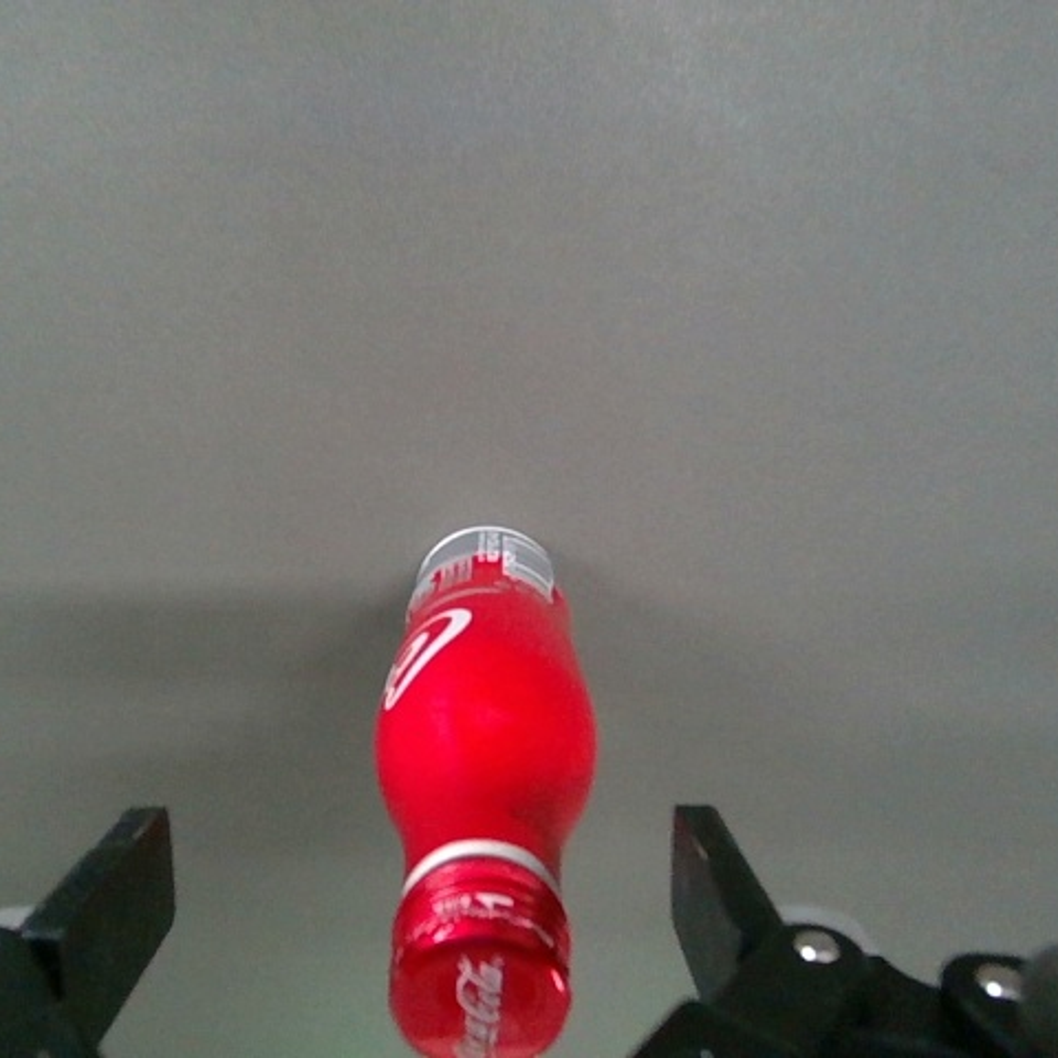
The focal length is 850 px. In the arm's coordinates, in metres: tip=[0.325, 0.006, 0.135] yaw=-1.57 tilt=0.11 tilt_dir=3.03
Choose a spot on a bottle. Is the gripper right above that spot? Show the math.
Bottle: pixel (483, 799)
Going straight down, the gripper lands at: (415, 799)
Error right in the picture: about 0.013 m
Error up in the picture: about 0.000 m
Picture right, in the arm's axes = (cos(yaw), sin(yaw)) = (cos(-1.57), sin(-1.57)) = (0.001, -1.000)
Picture up, in the arm's axes = (-sin(yaw), cos(yaw)) = (1.000, 0.001)
Move = error right * picture right + error up * picture up = 0.013 * (0.001, -1.000) + 0.000 * (1.000, 0.001) = (0.000, -0.013) m
Target = tip + move = (0.325, 0.006) + (0.000, -0.013) = (0.325, -0.007) m
Length of the move = sqrt(0.000^2 + (-0.013)^2) = 0.013 m
Lined up (within 0.02 m)? 0.013 < 0.02, so yes
